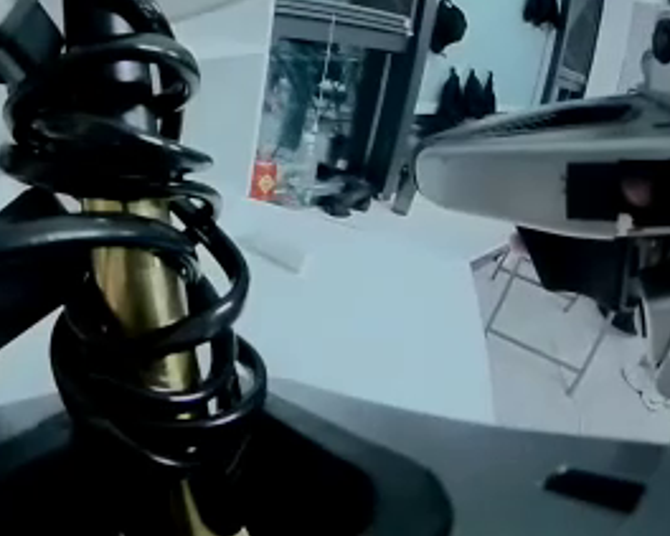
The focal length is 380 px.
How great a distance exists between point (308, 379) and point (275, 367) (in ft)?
0.105

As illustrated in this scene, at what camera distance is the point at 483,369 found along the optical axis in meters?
0.448

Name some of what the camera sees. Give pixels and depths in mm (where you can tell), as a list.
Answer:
- brass stem (168,379): 82 mm
- black cord (110,135)

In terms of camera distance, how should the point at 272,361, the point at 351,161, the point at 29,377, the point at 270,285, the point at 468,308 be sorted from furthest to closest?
the point at 351,161
the point at 468,308
the point at 270,285
the point at 272,361
the point at 29,377

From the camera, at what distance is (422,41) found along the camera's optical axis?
145.6 cm

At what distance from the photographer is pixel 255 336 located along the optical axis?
384mm

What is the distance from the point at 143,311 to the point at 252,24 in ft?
1.696

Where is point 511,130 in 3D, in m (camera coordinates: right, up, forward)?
(0.074, 0.051, 0.158)

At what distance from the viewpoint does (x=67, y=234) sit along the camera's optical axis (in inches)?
2.15

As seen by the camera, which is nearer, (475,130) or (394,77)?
(475,130)

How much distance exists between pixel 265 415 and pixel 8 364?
29.2cm

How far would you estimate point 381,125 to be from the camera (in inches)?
65.47

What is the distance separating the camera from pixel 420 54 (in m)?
1.483

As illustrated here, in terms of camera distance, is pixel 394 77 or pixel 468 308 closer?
pixel 468 308

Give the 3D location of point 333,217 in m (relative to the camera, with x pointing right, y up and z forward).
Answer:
(-0.001, 0.193, 1.535)

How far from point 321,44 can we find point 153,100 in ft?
4.235

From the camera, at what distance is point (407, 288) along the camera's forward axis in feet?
1.749

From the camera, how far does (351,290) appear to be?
49.3cm
